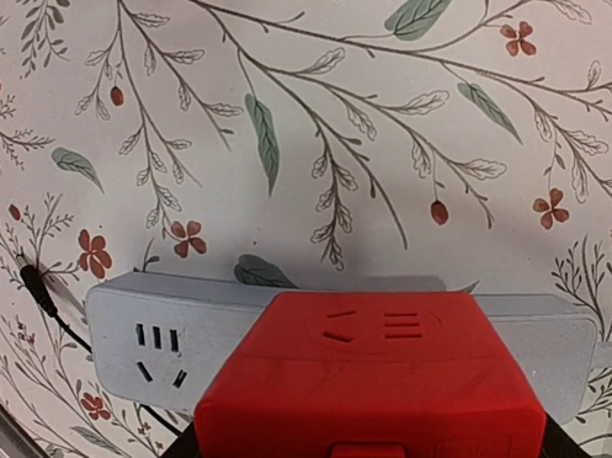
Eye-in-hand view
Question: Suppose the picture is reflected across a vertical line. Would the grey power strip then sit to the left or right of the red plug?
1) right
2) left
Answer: 1

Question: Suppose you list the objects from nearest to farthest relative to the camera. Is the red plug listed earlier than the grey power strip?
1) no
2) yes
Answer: 2

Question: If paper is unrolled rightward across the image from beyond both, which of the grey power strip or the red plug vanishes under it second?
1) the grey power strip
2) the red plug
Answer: 2

